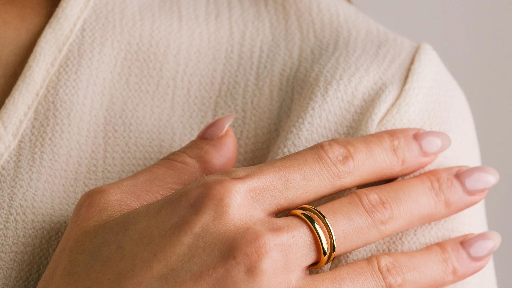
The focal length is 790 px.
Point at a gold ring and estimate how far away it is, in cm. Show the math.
Pixel: (317, 233)
Endpoints: (306, 205), (330, 261)
Span in pixels = √((330 − 306)² + (261 − 205)²) = 61 px
Physical span ≈ 1.9 cm
Distance from the camera = focal length × physical span / span in pixels = 790 × 1.9 / 61 = 24.6 cm
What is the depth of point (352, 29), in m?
0.298
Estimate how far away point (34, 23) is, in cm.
30.2
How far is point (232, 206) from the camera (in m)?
0.239
